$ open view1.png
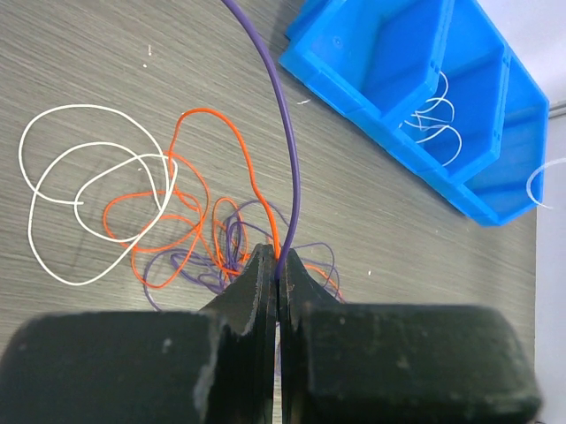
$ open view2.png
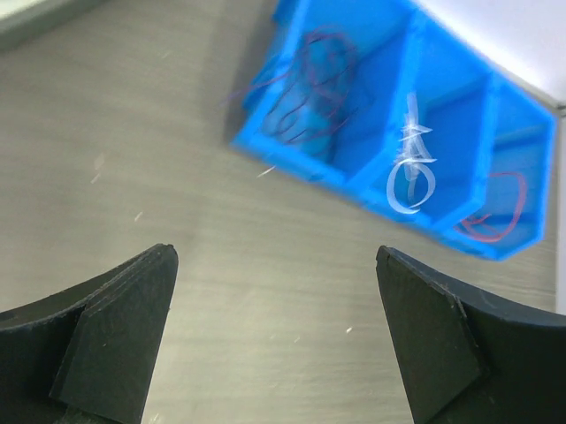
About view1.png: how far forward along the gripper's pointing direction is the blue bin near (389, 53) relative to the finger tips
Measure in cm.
39.8 cm
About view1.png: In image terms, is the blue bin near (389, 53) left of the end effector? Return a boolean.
False
